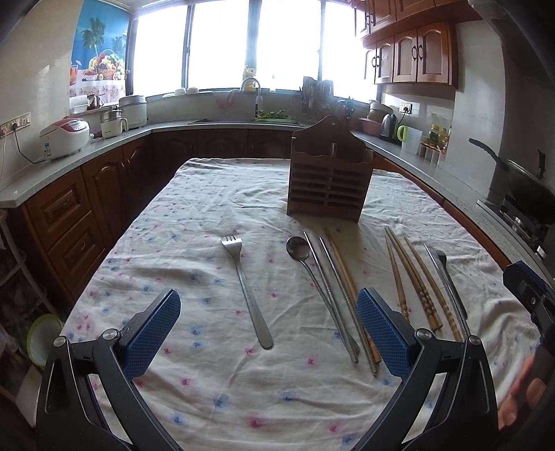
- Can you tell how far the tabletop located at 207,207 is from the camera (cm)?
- Looks like 39.2 cm.
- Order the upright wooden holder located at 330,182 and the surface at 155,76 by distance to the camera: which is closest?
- The nearer one is the upright wooden holder located at 330,182.
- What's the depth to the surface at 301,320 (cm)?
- Depth: 20.6 cm.
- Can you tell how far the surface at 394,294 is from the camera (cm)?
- It's roughly 23.5 cm from the lens.
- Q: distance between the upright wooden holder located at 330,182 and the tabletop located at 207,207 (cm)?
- They're about 22.6 cm apart.
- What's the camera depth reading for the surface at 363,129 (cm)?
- 157.8 cm.
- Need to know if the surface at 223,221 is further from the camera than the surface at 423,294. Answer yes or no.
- yes
